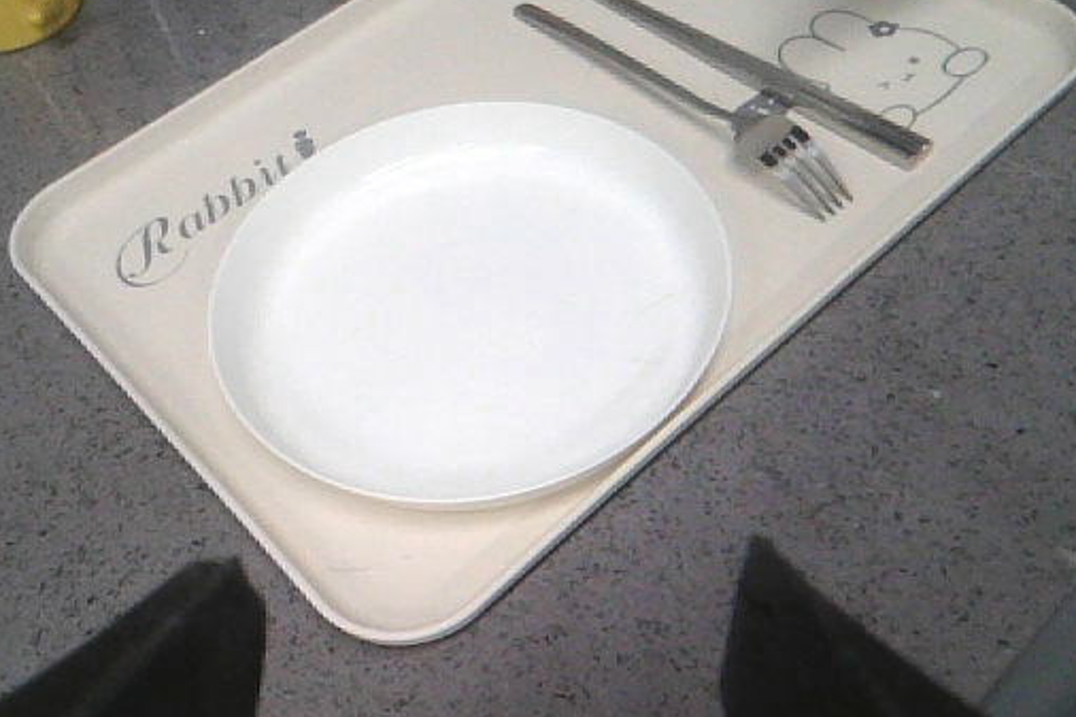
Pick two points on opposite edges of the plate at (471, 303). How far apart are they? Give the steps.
Real size: about 18.1 cm
Edges: (211, 305), (728, 305)
Size in pixels = 728 - 211 = 517 px
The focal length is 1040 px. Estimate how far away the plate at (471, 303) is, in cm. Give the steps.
Depth = focal length * real size / size in pixels = 1040 * 18.1 / 517 = 36.4 cm
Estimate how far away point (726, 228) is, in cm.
39.0
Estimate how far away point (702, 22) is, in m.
0.462
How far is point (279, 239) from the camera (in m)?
0.398
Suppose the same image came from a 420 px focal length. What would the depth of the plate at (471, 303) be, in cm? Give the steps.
Depth = focal length * real size / size in pixels = 420 * 18.1 / 517 = 14.7 cm
